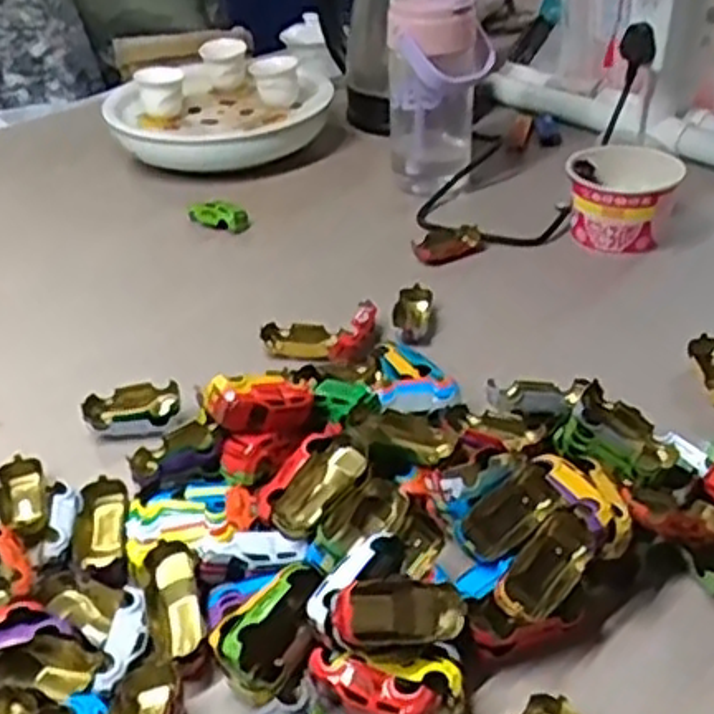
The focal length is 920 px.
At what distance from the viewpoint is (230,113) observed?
101.1 centimetres

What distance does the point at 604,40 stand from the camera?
98.3 centimetres

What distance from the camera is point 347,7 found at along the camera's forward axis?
3.480ft

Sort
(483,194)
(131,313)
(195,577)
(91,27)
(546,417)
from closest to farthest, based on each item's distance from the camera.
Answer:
(195,577) → (546,417) → (131,313) → (483,194) → (91,27)

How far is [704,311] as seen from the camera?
2.287 feet

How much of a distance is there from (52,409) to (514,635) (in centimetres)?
37.2

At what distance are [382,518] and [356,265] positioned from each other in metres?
0.347

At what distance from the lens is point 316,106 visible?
101.5cm

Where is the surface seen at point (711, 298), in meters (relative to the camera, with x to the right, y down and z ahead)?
(0.271, -0.045, 0.706)

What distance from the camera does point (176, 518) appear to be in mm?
516

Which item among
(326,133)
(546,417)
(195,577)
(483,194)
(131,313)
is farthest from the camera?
(326,133)

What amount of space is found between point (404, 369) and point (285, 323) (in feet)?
0.418

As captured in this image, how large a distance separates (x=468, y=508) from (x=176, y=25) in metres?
2.087

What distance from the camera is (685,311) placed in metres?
0.701

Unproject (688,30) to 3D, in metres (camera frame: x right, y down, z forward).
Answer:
(0.318, -0.314, 0.893)

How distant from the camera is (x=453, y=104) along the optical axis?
878 millimetres

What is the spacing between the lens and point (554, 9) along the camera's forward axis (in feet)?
3.815

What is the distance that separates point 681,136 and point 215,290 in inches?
18.71

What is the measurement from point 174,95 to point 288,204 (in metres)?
0.205

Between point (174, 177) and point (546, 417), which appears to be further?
point (174, 177)

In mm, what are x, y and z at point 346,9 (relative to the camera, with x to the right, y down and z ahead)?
(-12, -401, 1064)

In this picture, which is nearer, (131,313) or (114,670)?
(114,670)

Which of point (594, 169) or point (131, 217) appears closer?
point (594, 169)
